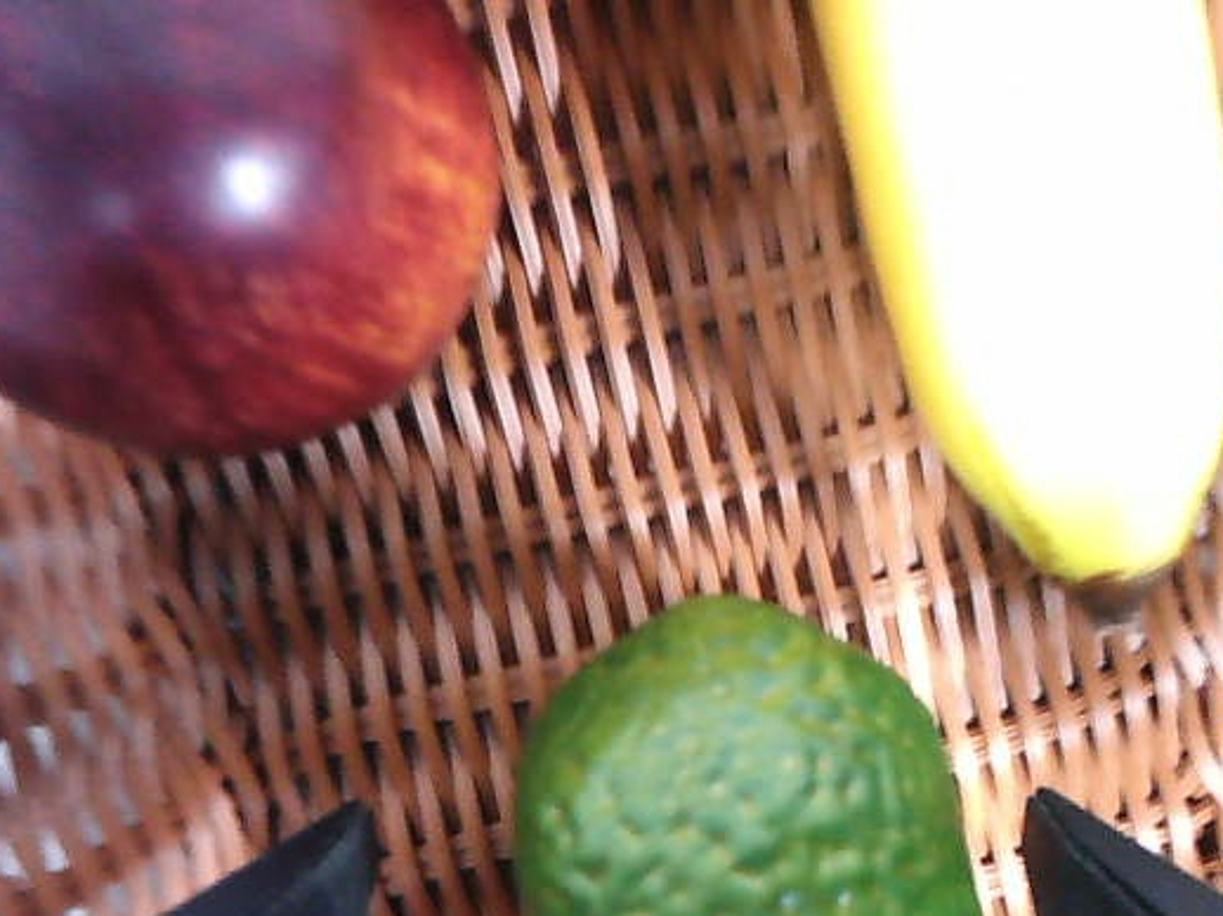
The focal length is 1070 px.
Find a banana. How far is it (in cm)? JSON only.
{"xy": [1035, 142], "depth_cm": 11.2}
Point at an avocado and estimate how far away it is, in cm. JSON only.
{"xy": [747, 891], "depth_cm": 10.7}
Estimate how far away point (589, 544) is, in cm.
15.8
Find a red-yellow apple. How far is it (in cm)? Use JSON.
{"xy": [218, 211], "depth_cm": 9.4}
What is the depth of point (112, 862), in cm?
13.1
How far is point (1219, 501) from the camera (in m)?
0.146
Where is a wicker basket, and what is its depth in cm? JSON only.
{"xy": [192, 655], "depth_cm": 14.7}
